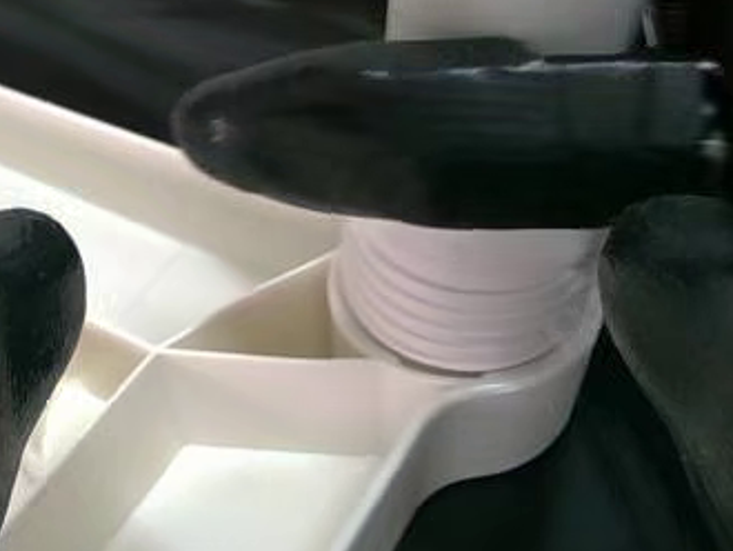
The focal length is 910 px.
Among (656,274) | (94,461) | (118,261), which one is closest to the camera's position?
(656,274)

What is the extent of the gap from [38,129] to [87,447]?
0.105 metres

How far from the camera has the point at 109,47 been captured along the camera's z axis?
0.284m

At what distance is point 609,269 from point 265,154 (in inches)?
1.69

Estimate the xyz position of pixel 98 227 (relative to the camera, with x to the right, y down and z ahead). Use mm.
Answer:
(-69, -12, 225)

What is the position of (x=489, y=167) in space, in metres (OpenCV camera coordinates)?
(0.014, -0.013, 0.107)

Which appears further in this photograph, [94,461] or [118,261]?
[118,261]

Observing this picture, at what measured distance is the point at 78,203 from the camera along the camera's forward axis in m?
0.231

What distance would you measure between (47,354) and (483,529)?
0.112m

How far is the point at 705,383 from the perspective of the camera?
3.36 inches

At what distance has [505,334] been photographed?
156 mm

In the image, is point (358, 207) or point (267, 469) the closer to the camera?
point (358, 207)

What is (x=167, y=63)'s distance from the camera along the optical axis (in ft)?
0.900

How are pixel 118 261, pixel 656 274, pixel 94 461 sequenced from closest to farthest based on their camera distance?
pixel 656 274 < pixel 94 461 < pixel 118 261

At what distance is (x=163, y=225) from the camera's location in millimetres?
222

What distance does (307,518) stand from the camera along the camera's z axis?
0.168m

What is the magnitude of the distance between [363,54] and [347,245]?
0.060 meters

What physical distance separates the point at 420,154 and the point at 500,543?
0.323 ft

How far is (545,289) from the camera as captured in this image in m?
0.149

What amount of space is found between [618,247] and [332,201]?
0.035 meters

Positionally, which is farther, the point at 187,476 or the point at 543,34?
the point at 187,476

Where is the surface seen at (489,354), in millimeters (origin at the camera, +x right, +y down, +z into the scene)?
(21, 13, 159)

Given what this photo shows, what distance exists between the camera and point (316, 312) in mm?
177
